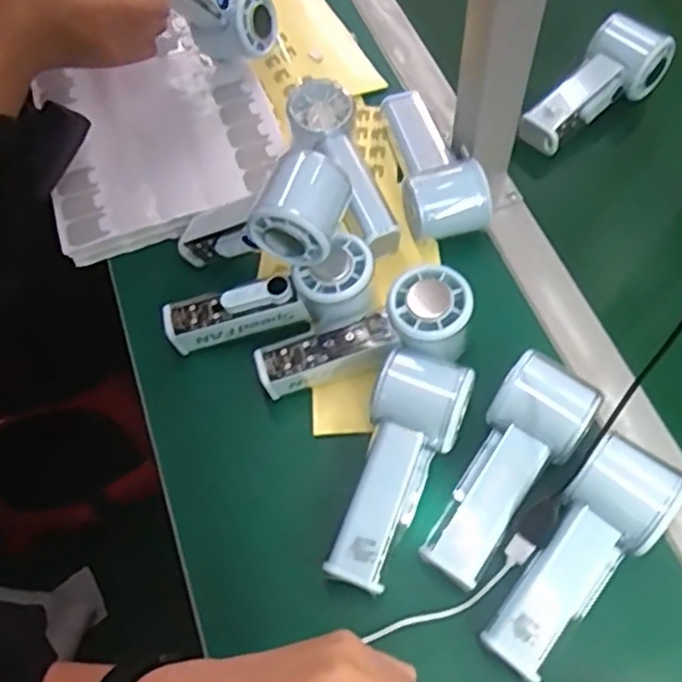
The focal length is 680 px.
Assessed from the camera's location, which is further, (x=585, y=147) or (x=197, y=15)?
(x=585, y=147)

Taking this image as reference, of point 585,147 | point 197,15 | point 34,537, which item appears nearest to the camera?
point 197,15

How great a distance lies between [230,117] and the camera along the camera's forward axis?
605 millimetres

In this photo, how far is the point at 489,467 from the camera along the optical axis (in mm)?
431

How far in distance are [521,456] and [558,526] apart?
48 millimetres

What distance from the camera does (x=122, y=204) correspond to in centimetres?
57.5

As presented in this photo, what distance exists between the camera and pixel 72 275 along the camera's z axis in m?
0.68

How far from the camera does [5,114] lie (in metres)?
0.50

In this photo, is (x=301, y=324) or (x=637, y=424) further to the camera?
(x=301, y=324)

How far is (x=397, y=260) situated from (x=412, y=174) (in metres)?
0.07

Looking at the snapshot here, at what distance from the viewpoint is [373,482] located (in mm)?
434

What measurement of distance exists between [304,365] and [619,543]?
0.23 metres

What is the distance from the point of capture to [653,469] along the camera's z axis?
0.40 m

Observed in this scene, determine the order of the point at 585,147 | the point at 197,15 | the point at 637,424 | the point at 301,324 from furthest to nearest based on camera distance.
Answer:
the point at 585,147
the point at 197,15
the point at 301,324
the point at 637,424

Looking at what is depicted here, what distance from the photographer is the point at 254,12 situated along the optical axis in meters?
0.60

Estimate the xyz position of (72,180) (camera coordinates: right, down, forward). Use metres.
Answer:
(-0.219, -0.132, 0.572)

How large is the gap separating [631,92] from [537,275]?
216 millimetres

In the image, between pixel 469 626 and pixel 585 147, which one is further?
pixel 585 147

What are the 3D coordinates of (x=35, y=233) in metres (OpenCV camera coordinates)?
(-0.265, -0.094, 0.608)

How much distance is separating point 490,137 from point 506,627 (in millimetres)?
362

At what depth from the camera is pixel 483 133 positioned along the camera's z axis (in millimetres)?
537

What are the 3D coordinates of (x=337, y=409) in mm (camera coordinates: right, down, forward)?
(-2, 48, 484)

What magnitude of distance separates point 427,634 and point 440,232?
29.3 centimetres
